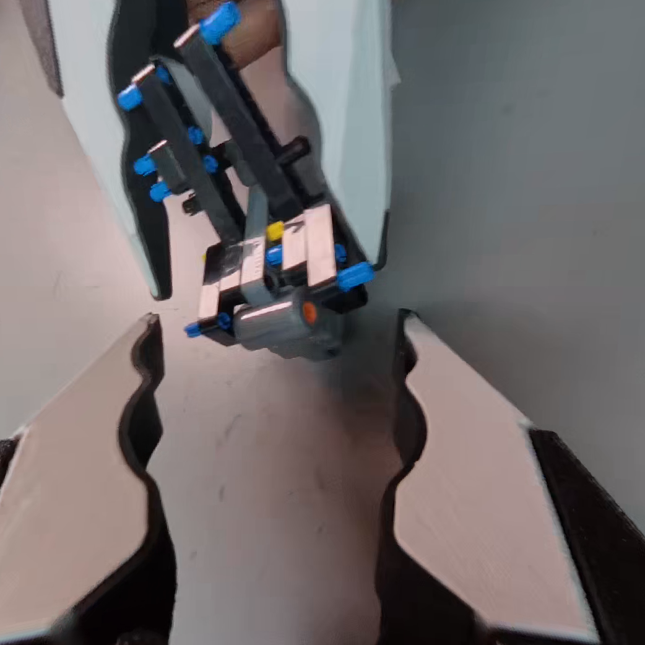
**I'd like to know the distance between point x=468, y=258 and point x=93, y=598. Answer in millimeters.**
137 mm

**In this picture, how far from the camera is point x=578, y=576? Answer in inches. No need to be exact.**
3 in

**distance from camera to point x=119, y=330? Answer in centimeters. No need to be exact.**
22 cm

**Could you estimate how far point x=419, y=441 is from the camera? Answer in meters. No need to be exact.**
0.10 m

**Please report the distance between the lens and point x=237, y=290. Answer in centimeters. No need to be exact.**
14 cm

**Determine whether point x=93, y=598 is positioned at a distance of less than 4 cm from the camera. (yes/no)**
no

